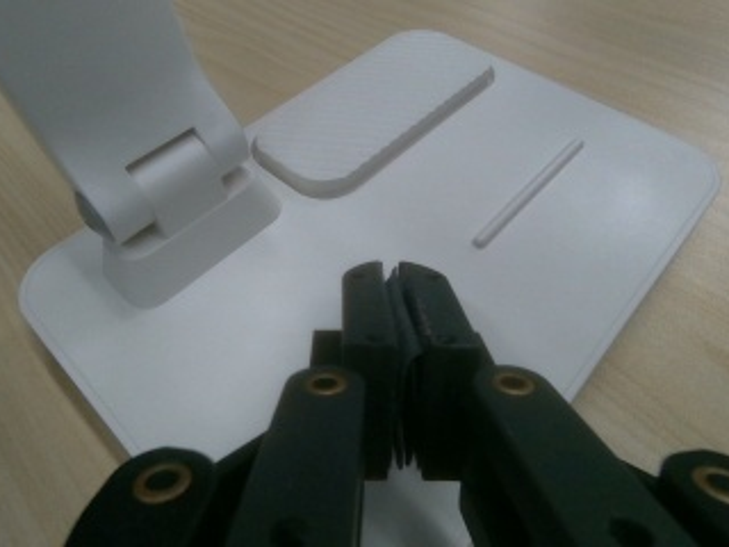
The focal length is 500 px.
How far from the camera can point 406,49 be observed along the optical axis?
181 millimetres

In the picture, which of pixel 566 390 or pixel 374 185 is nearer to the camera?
pixel 566 390

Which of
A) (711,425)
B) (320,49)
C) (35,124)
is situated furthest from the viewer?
(320,49)

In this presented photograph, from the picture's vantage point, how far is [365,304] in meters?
0.084

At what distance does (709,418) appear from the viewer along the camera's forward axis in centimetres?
11.7

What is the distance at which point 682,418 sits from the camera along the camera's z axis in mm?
117

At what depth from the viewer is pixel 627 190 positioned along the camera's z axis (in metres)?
0.144

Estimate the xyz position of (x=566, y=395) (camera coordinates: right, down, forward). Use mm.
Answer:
(43, 26, 107)

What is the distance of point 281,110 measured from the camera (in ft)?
0.527

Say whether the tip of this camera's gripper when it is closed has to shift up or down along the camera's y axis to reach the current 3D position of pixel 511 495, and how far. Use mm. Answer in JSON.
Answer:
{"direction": "down", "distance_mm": 18}

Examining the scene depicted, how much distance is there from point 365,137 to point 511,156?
0.044 metres

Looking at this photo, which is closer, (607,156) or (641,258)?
(641,258)

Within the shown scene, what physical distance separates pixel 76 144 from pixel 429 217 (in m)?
0.086

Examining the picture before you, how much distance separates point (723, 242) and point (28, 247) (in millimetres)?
212

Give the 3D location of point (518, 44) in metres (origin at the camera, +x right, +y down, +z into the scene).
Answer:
(0.067, -0.101, 0.220)

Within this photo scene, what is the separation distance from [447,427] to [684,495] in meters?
0.030

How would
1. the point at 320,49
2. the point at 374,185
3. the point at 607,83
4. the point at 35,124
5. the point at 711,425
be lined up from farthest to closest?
the point at 320,49, the point at 607,83, the point at 374,185, the point at 711,425, the point at 35,124

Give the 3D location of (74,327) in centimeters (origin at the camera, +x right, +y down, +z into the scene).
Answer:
(-6.9, 1.3, 11.5)

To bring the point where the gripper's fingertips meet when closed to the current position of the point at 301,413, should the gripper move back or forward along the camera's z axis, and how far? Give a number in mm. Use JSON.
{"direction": "back", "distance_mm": 50}

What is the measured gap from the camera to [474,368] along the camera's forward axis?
2.90 inches

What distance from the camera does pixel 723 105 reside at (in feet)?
0.621

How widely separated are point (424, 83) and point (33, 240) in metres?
0.138

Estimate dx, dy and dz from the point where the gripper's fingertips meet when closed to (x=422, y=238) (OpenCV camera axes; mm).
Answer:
(11, -16, 19)

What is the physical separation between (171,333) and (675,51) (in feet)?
0.754

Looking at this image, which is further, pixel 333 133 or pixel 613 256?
pixel 333 133

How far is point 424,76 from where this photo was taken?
6.67 inches

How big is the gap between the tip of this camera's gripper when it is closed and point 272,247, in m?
0.036
